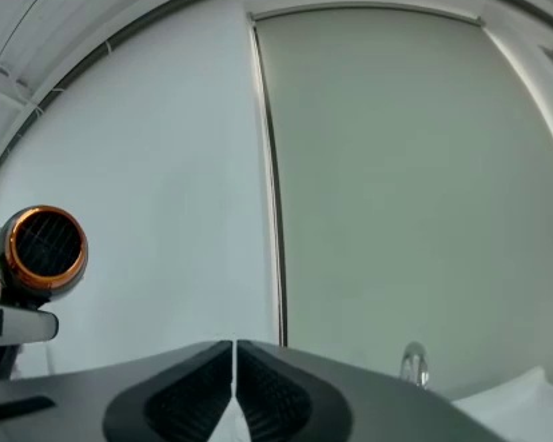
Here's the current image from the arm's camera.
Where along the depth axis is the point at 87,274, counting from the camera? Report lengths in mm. 481 millimetres
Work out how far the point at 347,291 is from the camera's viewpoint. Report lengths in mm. 524 millimetres
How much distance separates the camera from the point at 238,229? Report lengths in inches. 17.9 inches
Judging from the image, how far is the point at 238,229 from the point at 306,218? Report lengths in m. 0.220 metres
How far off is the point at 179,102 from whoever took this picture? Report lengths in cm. 59.0 centimetres
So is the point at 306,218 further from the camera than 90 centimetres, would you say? no
